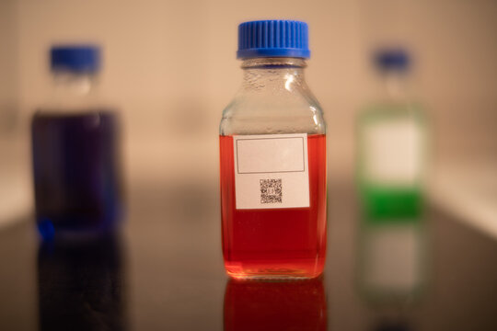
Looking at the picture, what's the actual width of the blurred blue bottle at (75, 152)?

Around 82 millimeters, I'd say.

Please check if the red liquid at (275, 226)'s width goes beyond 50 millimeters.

yes

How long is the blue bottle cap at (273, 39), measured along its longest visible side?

Around 51 millimeters, longest side.

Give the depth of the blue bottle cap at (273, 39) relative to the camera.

I'd estimate 595 millimeters.

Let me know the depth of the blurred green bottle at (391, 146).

About 851 millimeters from the camera.

